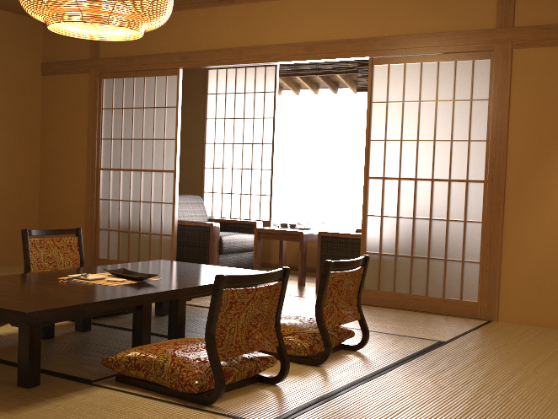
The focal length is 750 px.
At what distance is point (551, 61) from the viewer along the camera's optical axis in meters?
5.11

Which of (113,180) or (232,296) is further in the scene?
(113,180)

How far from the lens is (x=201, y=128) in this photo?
28.9 ft

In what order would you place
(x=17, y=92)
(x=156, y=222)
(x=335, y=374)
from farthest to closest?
1. (x=156, y=222)
2. (x=17, y=92)
3. (x=335, y=374)

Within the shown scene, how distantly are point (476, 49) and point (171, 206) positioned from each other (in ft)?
17.6

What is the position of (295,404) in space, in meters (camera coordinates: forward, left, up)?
(3.12, -0.07, -0.82)

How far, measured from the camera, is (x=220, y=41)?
6585 mm

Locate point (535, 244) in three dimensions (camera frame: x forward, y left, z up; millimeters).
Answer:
(5173, -1790, -247)

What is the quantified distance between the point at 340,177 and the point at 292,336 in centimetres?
1093

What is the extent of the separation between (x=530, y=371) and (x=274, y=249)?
4660mm

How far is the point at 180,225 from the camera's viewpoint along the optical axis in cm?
729

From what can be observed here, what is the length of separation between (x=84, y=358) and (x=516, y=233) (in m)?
3.09

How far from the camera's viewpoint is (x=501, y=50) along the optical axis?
17.3 feet

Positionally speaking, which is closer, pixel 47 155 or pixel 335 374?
pixel 335 374

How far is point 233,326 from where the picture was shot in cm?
313

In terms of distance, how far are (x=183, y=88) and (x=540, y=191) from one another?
197 inches

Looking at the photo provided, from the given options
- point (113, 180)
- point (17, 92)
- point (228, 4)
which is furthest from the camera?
point (113, 180)

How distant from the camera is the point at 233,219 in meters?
7.92

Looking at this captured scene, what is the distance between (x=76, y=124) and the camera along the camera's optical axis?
7526 millimetres

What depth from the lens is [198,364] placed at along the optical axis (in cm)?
318

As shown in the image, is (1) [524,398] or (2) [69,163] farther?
(2) [69,163]

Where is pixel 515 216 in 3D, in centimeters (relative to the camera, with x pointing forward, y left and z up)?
(525, -167, -5)

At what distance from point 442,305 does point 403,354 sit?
1.51 meters
